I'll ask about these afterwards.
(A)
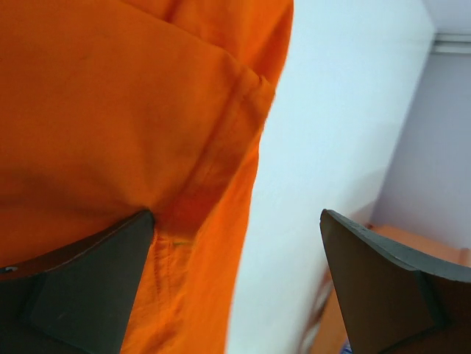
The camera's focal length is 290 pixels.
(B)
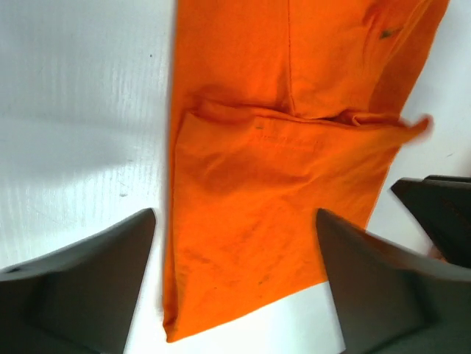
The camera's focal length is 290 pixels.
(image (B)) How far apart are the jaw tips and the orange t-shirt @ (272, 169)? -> 2.9 in
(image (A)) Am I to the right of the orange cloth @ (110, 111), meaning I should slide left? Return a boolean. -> true
